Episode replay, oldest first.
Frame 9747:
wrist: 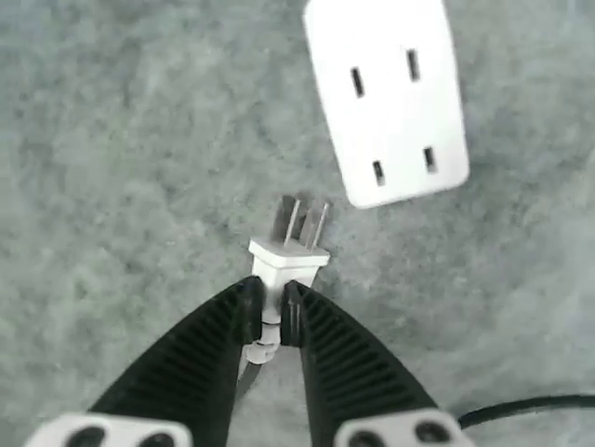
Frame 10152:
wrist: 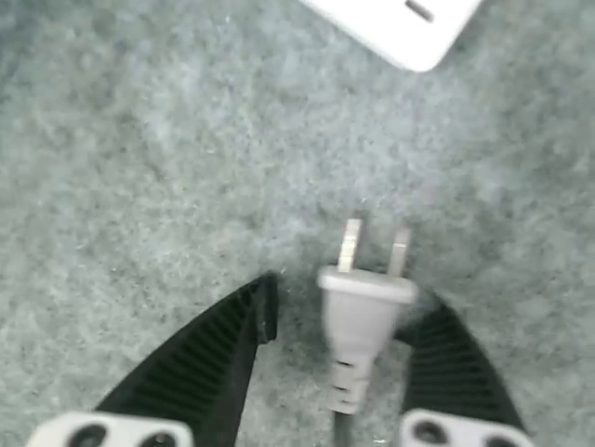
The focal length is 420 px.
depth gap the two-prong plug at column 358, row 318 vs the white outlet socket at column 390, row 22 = 39 millimetres
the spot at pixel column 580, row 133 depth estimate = 105 millimetres
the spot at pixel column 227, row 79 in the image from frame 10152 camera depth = 98 millimetres
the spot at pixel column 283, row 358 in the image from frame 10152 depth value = 126 millimetres
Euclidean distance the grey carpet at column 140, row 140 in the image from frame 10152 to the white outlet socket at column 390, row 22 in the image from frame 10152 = 63 millimetres
